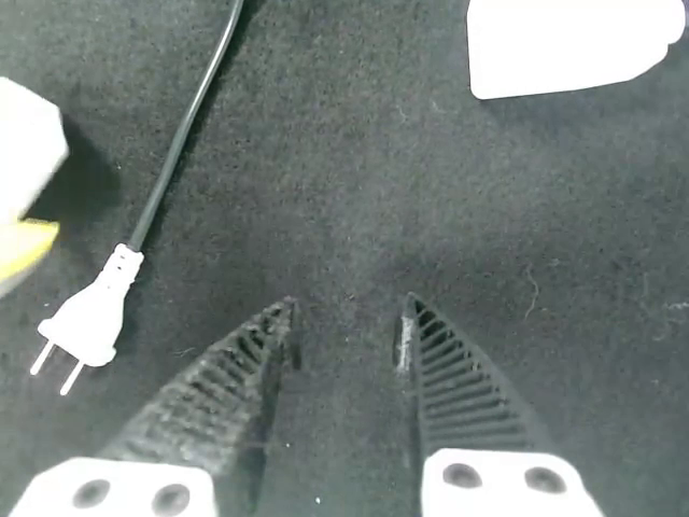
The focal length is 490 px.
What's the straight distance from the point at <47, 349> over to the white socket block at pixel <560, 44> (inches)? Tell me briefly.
About 7.5 inches apart.
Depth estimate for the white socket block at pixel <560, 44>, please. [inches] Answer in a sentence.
The camera is 5.6 inches from the white socket block at pixel <560, 44>.
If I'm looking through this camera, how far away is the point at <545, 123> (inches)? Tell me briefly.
About 5.8 inches.
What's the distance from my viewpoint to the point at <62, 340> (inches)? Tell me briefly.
Maybe 6.2 inches.
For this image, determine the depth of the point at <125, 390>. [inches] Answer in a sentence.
I'd say 6.6 inches.
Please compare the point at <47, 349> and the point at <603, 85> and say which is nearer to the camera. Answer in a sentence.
The closer one is the point at <603, 85>.
